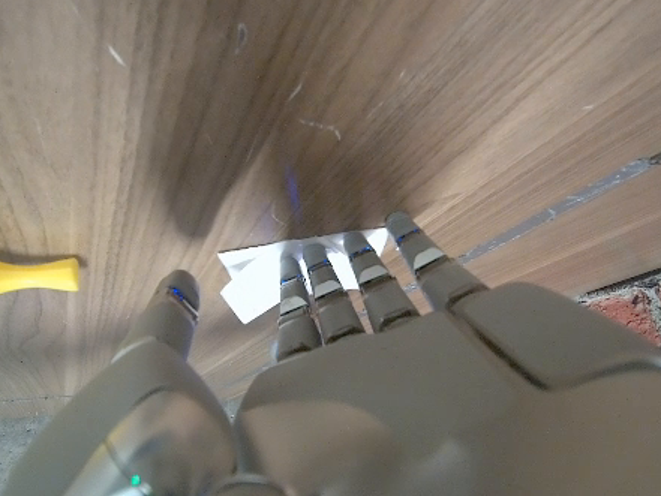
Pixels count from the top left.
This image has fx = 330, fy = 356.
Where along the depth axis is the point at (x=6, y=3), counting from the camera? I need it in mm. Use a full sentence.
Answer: The photo places the point at (x=6, y=3) at a depth of 55 mm.
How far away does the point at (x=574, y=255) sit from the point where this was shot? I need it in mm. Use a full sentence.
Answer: Measured from the camera, the point at (x=574, y=255) is 205 mm away.
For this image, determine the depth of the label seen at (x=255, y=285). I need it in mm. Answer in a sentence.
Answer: The distance between the camera and the label seen at (x=255, y=285) comes out to 163 mm.
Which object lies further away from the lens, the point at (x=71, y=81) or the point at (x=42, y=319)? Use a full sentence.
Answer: Of the point at (x=71, y=81) and the point at (x=42, y=319), the more remote from the camera is the point at (x=42, y=319).
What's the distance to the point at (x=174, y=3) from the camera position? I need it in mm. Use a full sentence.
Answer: The point at (x=174, y=3) appears at a camera distance of 62 mm.
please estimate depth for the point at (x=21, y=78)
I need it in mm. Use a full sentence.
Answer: Looking through the camera, the point at (x=21, y=78) is about 65 mm away.
